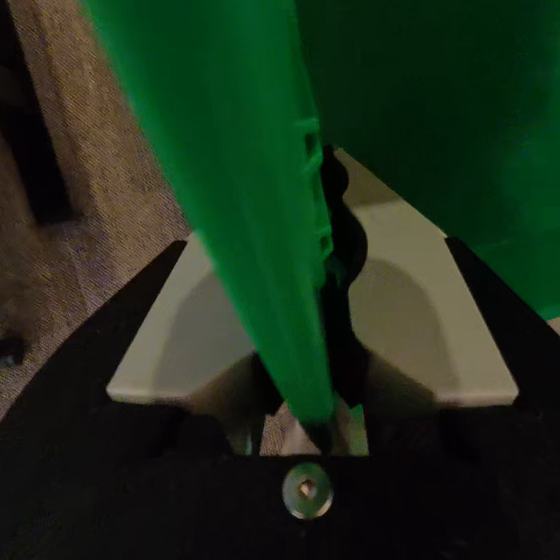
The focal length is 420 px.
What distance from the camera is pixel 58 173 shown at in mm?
939

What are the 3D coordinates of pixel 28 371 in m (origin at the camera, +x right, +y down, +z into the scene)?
(-0.557, 0.184, 1.049)

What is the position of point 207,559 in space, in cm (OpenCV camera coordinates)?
(-0.7, 2.8, 5.2)

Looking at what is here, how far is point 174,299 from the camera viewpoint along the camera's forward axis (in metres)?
0.085

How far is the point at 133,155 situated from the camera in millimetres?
948

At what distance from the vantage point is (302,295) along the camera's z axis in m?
0.063

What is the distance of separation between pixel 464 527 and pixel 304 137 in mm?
53

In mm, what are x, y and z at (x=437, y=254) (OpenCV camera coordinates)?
(35, -7, 90)

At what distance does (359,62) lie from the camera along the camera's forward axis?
124mm

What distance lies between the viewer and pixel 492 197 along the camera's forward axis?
7.64 inches

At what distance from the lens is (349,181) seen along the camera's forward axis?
0.110 metres

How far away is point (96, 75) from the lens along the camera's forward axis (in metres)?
0.892

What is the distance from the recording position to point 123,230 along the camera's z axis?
0.991m
